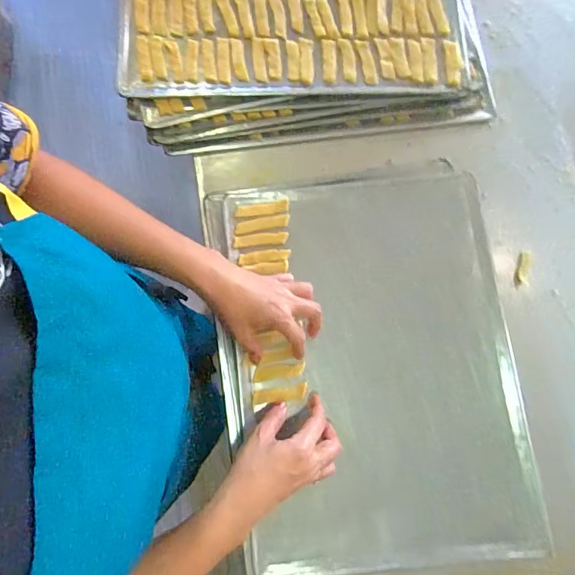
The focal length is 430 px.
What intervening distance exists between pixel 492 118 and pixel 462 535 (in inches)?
20.85

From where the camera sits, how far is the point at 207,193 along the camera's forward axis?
559 millimetres

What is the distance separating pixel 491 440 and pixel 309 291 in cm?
29.6

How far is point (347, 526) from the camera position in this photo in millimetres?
530

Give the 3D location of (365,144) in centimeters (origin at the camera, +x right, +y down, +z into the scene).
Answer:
(10.3, -19.6, 58.7)

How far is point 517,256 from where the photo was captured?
579 millimetres

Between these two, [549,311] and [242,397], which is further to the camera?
[549,311]

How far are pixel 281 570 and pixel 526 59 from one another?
747mm

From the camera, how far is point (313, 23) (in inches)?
22.61

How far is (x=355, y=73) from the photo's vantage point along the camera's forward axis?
1.854 ft

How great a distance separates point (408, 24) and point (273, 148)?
245 mm

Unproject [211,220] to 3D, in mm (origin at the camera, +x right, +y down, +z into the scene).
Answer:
(-102, -88, 554)

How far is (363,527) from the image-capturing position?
0.529m

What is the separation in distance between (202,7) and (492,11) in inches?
16.59

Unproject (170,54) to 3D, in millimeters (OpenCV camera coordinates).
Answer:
(-156, -310, 544)

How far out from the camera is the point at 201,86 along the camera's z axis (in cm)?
54.1

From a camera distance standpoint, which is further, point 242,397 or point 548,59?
point 548,59

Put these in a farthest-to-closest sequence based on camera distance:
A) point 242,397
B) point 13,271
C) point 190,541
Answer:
1. point 242,397
2. point 190,541
3. point 13,271

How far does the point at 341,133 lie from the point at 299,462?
1.357 feet

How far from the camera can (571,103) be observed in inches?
24.95

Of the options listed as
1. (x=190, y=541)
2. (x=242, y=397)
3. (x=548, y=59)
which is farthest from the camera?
(x=548, y=59)

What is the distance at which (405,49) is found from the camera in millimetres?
569

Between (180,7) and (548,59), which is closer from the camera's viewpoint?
(180,7)
